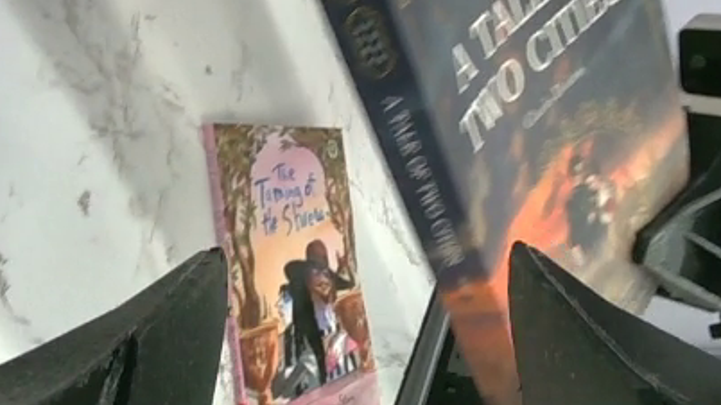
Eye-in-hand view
Distance, please: fingertips to the pink-purple book at (298,280).
a: 158.2 cm
b: 28.6 cm
c: 50.5 cm
d: 89.4 cm
=> b: 28.6 cm
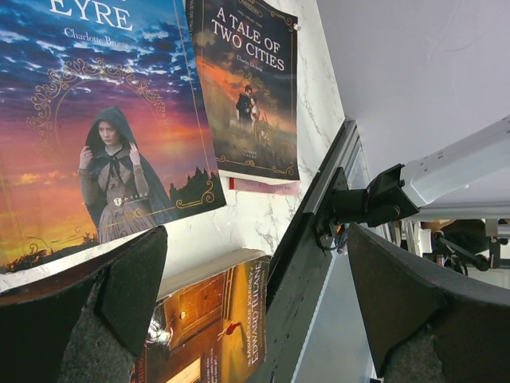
Distance, please: fingertips to the red-brown book at (215,327).
a: 16.3 cm
b: 34.7 cm
c: 74.2 cm
=> a: 16.3 cm
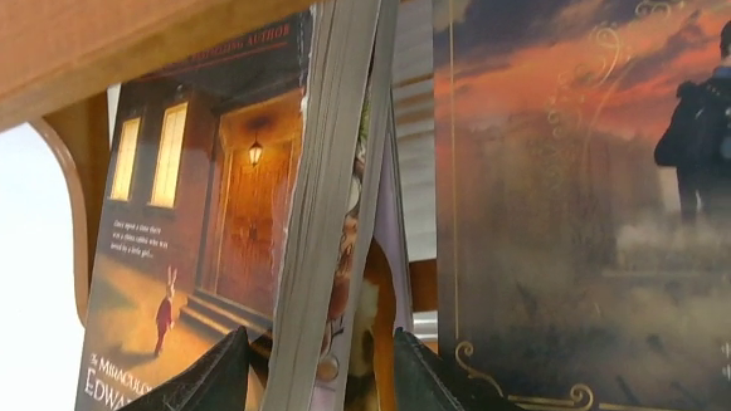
Distance, please: fingertips to the dark red-brown book at (196,211).
a: 4.5 cm
b: 12.4 cm
c: 7.5 cm
=> c: 7.5 cm
